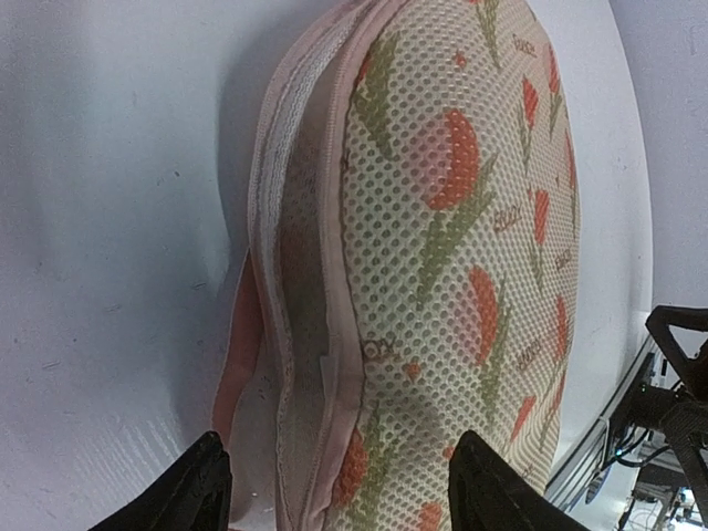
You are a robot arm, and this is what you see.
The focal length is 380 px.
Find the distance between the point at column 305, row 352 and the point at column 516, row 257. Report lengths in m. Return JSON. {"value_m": 0.077}
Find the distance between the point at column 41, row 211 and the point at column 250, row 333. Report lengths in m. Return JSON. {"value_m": 0.088}
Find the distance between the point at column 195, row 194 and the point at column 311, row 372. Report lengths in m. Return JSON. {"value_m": 0.072}
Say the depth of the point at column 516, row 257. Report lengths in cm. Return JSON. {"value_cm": 12.1}
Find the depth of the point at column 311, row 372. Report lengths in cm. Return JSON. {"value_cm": 11.1}
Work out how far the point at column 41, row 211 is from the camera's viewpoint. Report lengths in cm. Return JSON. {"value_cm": 9.6}
